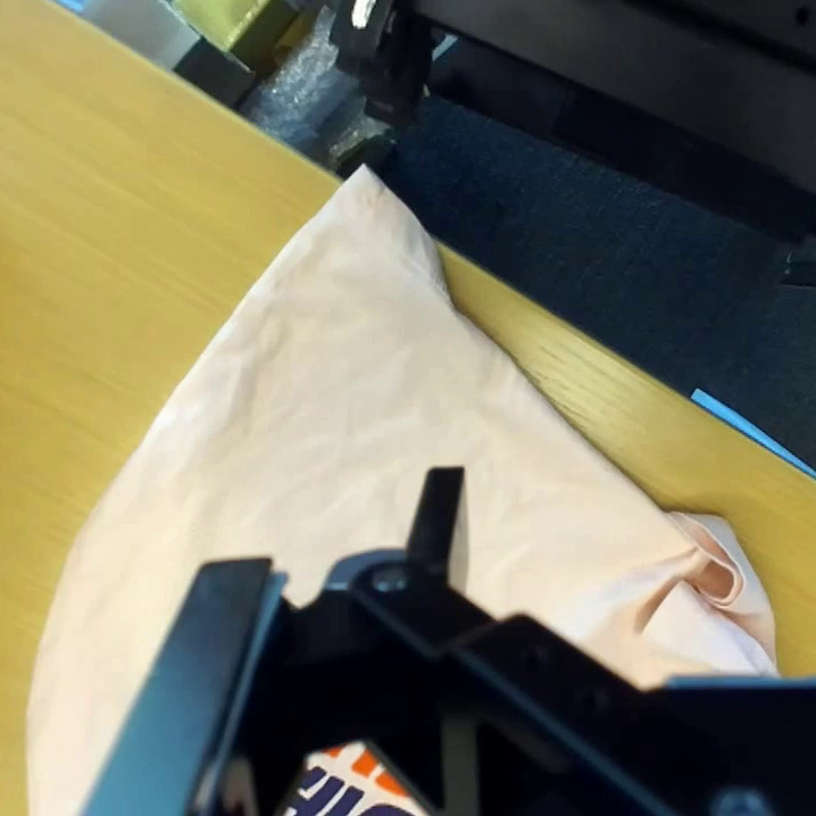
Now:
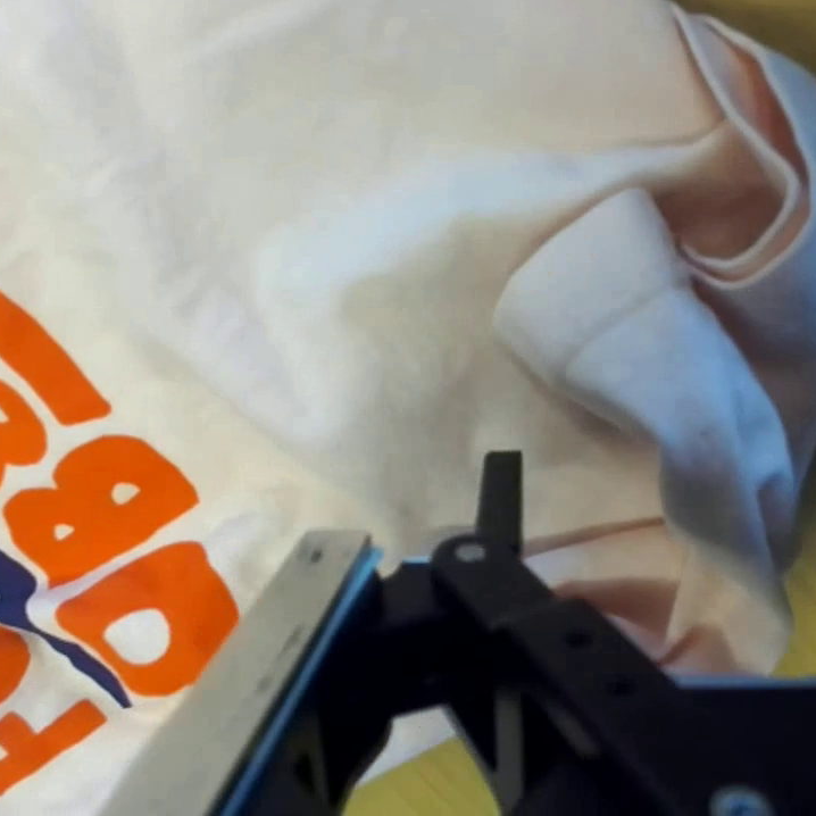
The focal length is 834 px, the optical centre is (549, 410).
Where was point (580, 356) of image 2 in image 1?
[681, 658]
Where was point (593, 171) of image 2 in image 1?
[658, 583]
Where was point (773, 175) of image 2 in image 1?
[726, 565]
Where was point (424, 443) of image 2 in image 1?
hidden
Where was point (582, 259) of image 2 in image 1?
[668, 621]
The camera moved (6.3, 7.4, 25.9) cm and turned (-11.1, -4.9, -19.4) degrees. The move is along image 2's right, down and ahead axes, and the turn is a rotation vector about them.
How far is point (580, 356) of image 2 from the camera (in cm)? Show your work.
Match in image 1: (681, 658)
Lens distortion: small
Without the rotation = (681, 658) rotated by (11.1, 4.9, 19.4) degrees = (686, 535)
Disparity in y = 535 - 356 = 179 px
Pixels from centre = 535 - 410 = 125 px
Depth = (focal length * move down - pixels from centre * move ahead) / disparity = (834 * 7.4 - 125 * 25.9) / 179 = (6171.6 - 3237.5) / 179 = 2934.1 / 179 = 16.4 cm
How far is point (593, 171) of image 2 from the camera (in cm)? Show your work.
Match in image 1: (658, 583)
Lens distortion: small
Without the rotation = (658, 583) rotated by (11.1, 4.9, 19.4) degrees = (690, 461)
Disparity in y = 461 - 171 = 290 px
Pixels from centre = 461 - 410 = 51 px
Depth = (focal length * move down - pixels from centre * move ahead) / disparity = (834 * 7.4 - 51 * 25.9) / 290 = (6171.6 - 1320.9) / 290 = 4850.7 / 290 = 16.7 cm
